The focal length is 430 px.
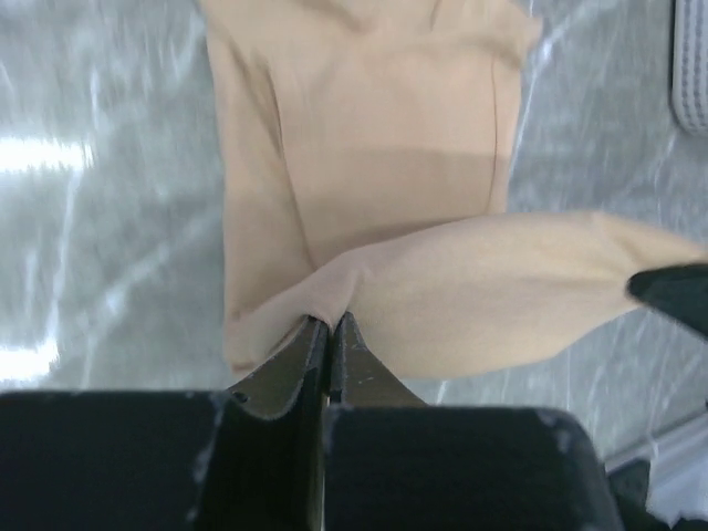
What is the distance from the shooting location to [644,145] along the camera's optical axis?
45.1cm

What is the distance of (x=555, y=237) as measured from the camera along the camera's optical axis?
221mm

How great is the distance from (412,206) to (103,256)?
196mm

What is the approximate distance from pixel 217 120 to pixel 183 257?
0.270 ft

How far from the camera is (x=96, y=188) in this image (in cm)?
22.8

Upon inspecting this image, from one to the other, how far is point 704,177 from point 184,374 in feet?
2.005

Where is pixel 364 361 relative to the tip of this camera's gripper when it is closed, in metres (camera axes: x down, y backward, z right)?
(0.003, 0.052, 0.009)

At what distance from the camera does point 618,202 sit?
444 mm

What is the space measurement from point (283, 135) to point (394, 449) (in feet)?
0.835

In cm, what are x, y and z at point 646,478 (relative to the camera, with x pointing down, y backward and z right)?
(26.3, -53.5, 36.8)

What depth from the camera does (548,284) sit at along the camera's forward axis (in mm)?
232

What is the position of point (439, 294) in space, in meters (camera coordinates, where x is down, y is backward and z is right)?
(0.014, -0.225, 0.045)

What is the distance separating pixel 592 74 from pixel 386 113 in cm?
23.8

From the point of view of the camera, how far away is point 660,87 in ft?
1.476

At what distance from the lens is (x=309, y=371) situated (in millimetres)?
91

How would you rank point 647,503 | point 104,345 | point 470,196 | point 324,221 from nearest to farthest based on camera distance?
point 104,345 → point 324,221 → point 470,196 → point 647,503

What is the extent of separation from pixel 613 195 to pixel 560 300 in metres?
0.268

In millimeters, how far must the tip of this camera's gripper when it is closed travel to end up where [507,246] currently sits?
115

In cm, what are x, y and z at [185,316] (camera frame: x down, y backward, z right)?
(2.9, -25.9, -10.0)

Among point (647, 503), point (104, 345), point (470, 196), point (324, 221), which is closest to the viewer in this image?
point (104, 345)

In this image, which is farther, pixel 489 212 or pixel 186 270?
pixel 489 212

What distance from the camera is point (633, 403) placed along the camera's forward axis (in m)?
0.515

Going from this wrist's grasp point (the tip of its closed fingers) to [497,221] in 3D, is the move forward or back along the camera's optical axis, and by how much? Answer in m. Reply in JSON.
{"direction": "forward", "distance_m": 0.076}

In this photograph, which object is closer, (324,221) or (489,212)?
(324,221)

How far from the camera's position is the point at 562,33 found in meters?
0.371

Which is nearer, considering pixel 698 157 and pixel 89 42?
pixel 89 42

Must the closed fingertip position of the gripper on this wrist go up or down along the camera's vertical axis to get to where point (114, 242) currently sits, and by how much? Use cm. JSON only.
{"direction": "up", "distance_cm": 3.2}
